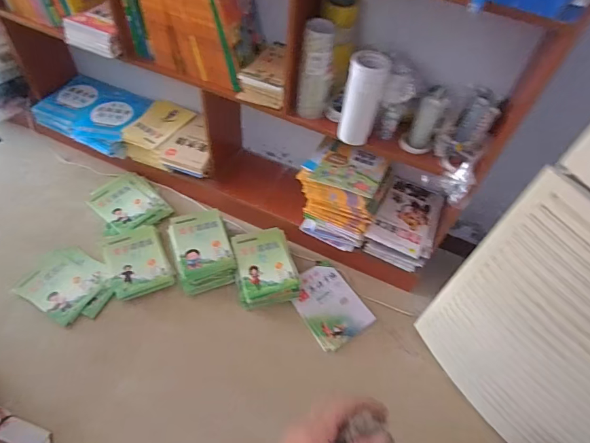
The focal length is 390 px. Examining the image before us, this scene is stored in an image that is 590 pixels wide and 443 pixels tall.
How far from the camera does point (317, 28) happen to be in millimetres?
1074

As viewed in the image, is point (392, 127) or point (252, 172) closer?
point (392, 127)

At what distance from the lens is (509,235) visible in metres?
0.926

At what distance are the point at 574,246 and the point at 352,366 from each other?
34.47 inches

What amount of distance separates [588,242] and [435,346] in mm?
736

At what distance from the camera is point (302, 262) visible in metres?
1.578

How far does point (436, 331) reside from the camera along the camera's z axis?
1.364 m

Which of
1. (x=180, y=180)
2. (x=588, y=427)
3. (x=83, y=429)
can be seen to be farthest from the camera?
(x=180, y=180)

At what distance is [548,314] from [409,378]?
660 millimetres

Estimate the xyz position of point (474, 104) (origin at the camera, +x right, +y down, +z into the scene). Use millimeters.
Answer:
(528, -345, 1136)

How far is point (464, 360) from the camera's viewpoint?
4.274 feet

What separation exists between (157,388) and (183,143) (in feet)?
3.096

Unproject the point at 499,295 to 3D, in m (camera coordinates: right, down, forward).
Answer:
(0.557, 0.201, 1.052)

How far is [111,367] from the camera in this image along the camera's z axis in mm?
1315

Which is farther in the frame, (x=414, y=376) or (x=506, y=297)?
(x=414, y=376)

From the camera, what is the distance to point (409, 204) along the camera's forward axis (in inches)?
57.07

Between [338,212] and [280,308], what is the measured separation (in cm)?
44.7

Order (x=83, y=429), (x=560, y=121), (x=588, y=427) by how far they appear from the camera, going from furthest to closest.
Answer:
1. (x=560, y=121)
2. (x=83, y=429)
3. (x=588, y=427)

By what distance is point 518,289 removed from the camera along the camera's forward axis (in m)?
0.982

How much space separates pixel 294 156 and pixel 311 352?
858mm

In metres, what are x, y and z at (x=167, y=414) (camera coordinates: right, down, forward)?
(-0.438, 0.659, 1.322)

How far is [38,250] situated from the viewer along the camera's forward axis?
5.755 ft

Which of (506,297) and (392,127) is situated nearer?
(506,297)
